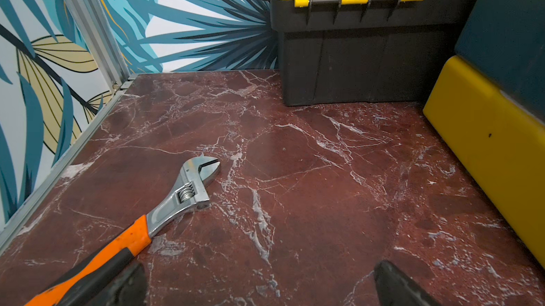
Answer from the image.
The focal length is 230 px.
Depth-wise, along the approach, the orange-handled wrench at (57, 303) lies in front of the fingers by 1.3 in.
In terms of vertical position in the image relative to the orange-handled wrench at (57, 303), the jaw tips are further up.
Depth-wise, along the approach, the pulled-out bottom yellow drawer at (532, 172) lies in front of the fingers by 3.2 in.
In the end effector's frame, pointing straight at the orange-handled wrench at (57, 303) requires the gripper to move down.
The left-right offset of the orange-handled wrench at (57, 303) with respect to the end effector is 5.5 in left.
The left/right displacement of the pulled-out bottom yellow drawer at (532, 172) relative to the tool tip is 8.0 in right.
